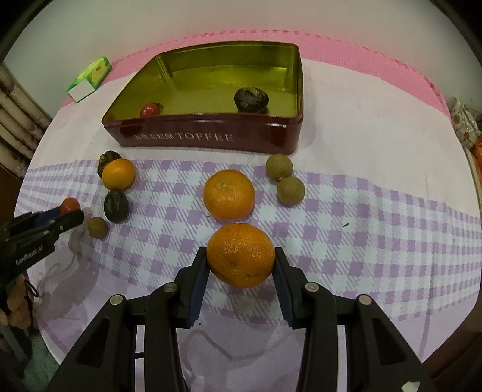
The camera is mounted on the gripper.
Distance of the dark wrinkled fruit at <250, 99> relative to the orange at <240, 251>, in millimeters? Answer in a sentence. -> From the orange at <240, 251> to the dark wrinkled fruit at <250, 99> it is 161 millimeters.
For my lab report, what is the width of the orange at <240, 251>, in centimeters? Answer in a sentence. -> Side to side, the width of the orange at <240, 251> is about 4.1 centimeters.
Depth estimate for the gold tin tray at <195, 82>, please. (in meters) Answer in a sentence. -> Along the camera's viewing axis, the gold tin tray at <195, 82> is 0.241 meters out.
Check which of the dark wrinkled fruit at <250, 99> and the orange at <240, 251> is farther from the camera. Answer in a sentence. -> Of the dark wrinkled fruit at <250, 99> and the orange at <240, 251>, the more remote from the camera is the dark wrinkled fruit.
